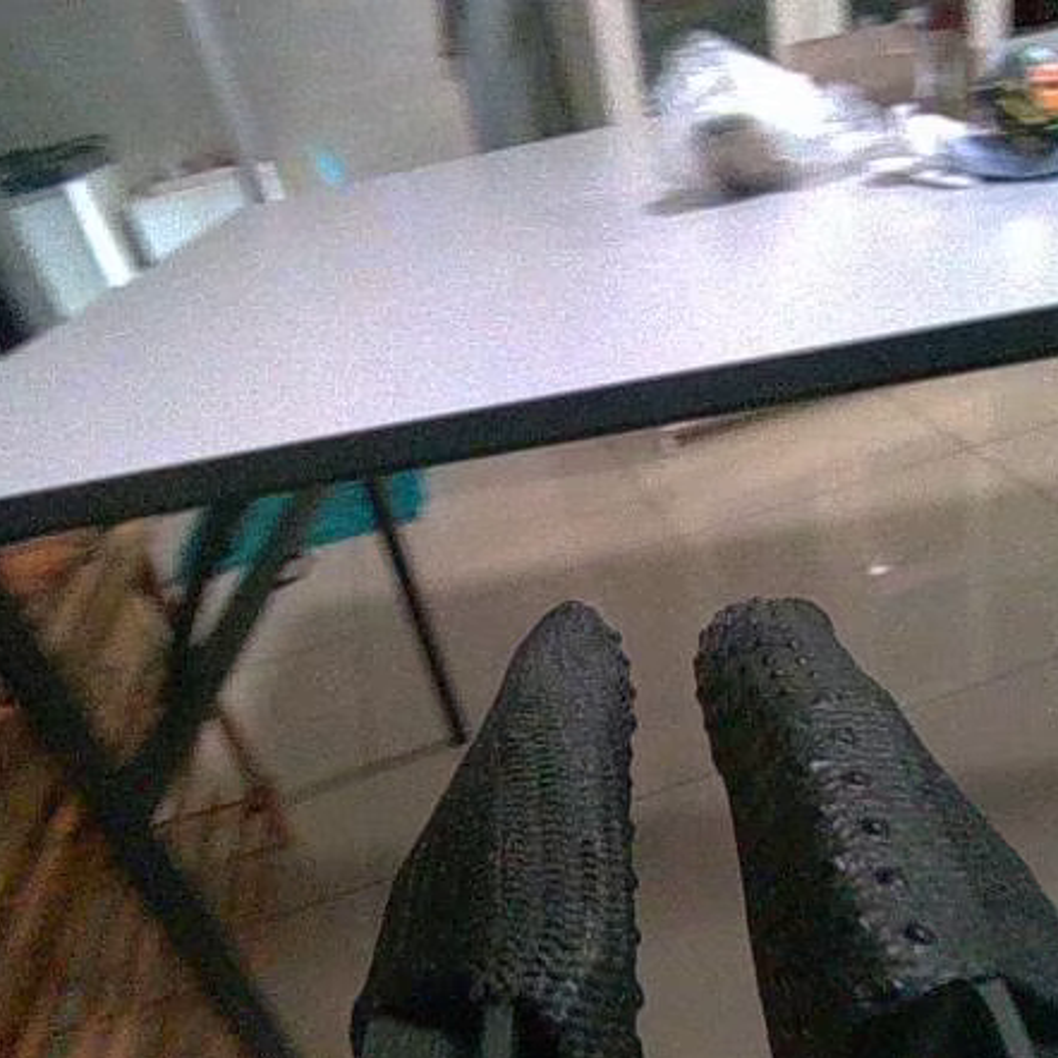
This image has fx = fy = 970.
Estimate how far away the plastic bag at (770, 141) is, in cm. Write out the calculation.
Real span ≈ 11.2 cm
Opposite edges: (653, 94), (838, 168)
Span in the image = √((838 − 653)² + (168 − 94)²) = 199 px
Depth = focal length × real span / span in the image = 970 × 11.2 / 199 = 54.6 cm
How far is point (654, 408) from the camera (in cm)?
35.4
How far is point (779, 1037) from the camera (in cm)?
6.7
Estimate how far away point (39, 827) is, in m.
0.602
